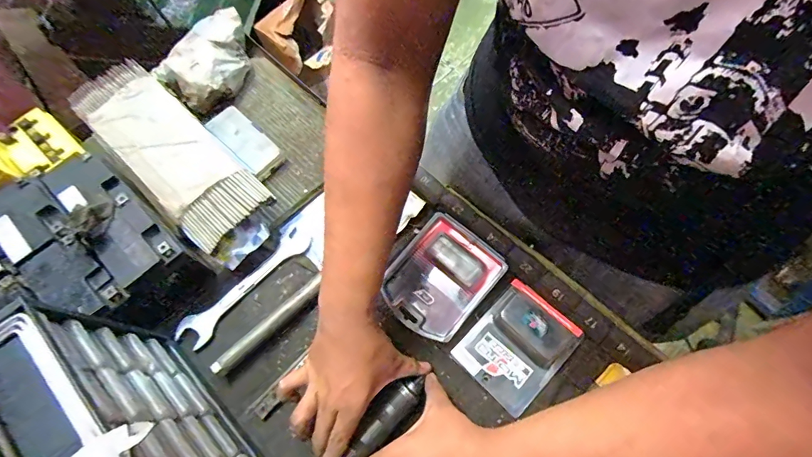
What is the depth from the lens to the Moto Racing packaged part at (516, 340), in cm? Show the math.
Opposite edges: (552, 306), (482, 387)
Real size parallel to the image plane ≈ 12.7 cm
Apparent size = √((552 − 482)² + (387 − 306)²) = 107 px
Focal length ≈ 410 px
Distance = focal length × real size ÷ apparent size = 410 × 12.7 ÷ 107 = 48.7 cm
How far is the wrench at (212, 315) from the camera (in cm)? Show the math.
Opposite edges: (179, 340), (300, 227)
Real size parallel to the image plane ≈ 22.0 cm
Apparent size = √((300 − 179)² + (340 − 227)²) = 166 px
Distance = focal length × real size ÷ apparent size = 410 × 22.0 ÷ 166 = 54.3 cm
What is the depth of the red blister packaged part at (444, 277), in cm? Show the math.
Opposite edges: (476, 235), (402, 323)
Real size parallel to the image plane ≈ 14.7 cm
Apparent size = √((476 − 402)² + (323 − 235)²) = 115 px
Distance = focal length × real size ÷ apparent size = 410 × 14.7 ÷ 115 = 52.4 cm
